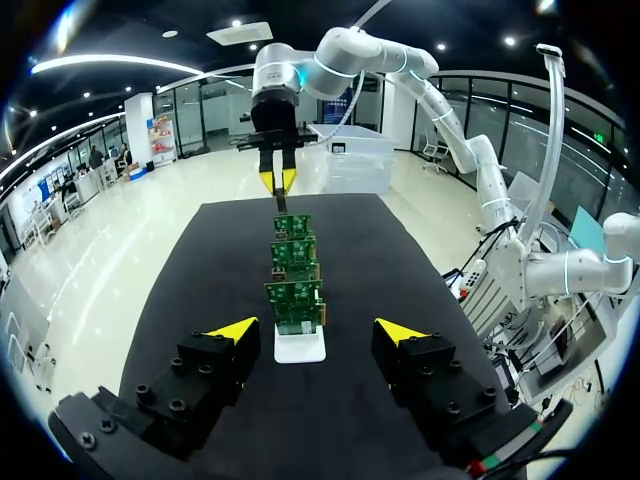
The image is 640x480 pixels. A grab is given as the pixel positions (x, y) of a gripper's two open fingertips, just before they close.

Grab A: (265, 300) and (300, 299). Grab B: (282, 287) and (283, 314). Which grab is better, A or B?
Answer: B

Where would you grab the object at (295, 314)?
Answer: [[257, 303], [330, 294]]

